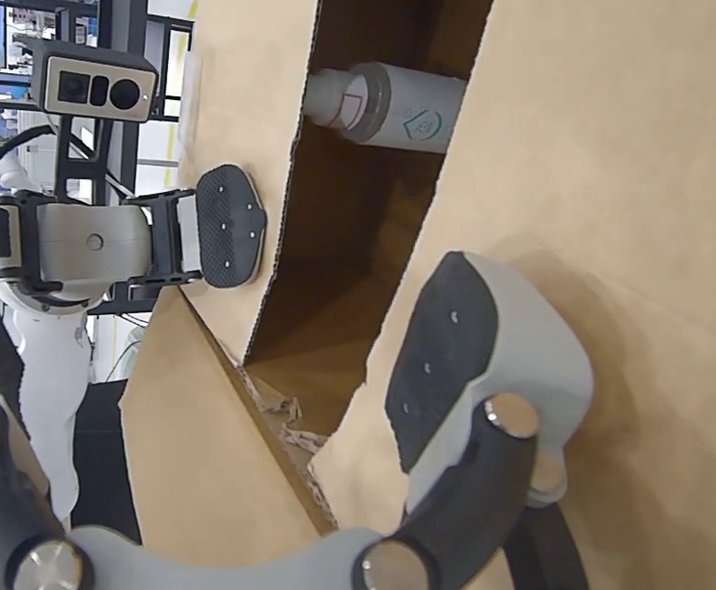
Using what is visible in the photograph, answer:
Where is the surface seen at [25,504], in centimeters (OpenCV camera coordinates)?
(-4.8, 3.2, 6.2)

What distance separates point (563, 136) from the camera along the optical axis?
103 millimetres

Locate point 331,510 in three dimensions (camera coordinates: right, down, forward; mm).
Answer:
(-11, 76, 171)

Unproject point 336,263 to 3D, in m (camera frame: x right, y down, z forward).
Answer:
(-0.018, -0.017, 0.342)

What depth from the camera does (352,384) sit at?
0.772 ft

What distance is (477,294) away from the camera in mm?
97

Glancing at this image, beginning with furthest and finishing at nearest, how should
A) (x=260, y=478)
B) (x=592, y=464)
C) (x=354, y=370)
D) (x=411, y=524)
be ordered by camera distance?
(x=354, y=370), (x=260, y=478), (x=592, y=464), (x=411, y=524)

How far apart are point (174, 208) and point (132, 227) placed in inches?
0.94

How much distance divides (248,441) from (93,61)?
8.02 inches

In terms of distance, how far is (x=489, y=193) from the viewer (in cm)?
11.8

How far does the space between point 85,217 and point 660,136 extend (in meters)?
0.221

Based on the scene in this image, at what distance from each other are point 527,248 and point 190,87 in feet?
0.717

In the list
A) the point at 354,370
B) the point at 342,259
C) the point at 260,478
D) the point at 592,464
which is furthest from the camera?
the point at 342,259

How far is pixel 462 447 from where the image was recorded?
0.261 feet

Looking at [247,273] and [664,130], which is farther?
[247,273]

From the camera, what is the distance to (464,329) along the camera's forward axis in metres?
0.097

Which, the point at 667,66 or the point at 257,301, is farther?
the point at 257,301

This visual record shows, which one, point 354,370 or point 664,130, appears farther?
point 354,370

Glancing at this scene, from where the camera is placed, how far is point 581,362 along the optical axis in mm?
91

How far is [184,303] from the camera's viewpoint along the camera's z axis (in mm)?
277

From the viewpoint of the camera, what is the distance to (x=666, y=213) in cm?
9.2

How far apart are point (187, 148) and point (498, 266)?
0.221 metres
